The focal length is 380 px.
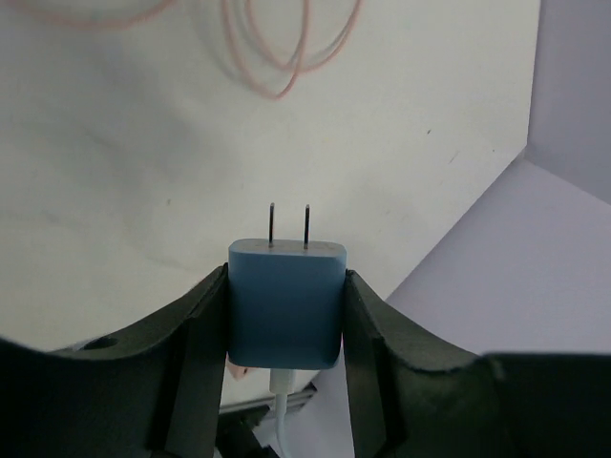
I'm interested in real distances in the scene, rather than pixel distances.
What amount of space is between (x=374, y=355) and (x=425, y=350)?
0.44 inches

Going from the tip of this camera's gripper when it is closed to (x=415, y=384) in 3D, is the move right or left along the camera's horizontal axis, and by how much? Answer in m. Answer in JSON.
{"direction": "right", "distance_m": 0.021}

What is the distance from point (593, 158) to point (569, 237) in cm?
17.8

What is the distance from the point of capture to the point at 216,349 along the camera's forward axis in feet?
0.371

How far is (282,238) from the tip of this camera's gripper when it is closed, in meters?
0.257

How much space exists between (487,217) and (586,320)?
0.264m

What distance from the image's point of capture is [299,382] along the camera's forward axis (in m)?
0.783

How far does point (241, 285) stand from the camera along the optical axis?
5.04 inches

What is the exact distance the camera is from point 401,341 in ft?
0.256

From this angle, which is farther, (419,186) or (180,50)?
(419,186)

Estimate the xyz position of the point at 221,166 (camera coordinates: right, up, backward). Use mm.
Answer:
(-65, 51, -293)

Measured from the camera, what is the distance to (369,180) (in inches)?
17.58

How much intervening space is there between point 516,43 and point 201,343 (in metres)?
0.534

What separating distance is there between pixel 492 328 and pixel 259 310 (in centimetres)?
75.5

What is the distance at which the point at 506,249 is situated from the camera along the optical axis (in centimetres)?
77.6

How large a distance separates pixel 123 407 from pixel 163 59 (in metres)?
0.211

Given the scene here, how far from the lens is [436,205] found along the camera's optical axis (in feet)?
2.084

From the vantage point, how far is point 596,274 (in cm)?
69.3

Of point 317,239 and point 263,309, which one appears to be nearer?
point 263,309

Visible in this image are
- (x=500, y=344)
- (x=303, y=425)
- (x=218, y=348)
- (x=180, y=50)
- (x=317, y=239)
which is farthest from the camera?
(x=303, y=425)

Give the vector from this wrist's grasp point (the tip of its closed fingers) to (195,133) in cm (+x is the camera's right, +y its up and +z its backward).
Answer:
(-7.0, 8.6, -11.0)

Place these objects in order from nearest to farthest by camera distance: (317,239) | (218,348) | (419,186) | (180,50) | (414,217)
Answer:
(218,348) < (180,50) < (317,239) < (419,186) < (414,217)

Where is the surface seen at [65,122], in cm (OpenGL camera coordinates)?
(-13.2, 6.0, -20.5)

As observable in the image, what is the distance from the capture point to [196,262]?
1.131ft

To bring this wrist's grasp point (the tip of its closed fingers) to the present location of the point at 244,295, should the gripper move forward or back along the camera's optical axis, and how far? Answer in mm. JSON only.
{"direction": "back", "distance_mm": 21}

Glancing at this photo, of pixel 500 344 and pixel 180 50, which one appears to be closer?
pixel 180 50

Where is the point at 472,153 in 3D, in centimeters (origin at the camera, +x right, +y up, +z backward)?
(26.6, 12.4, -58.8)
